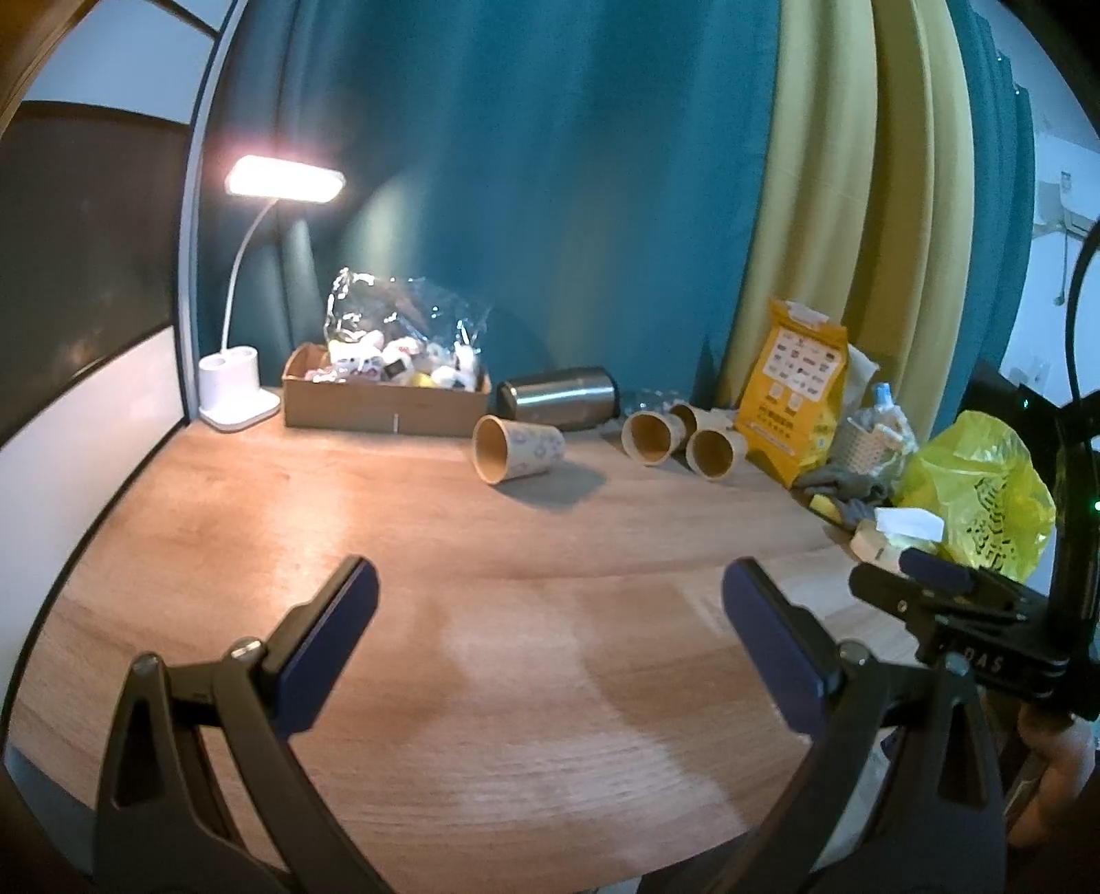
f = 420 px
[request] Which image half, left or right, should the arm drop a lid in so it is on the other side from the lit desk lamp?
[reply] Right.
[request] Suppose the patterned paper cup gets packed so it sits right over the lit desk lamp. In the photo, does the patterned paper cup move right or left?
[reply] Left.
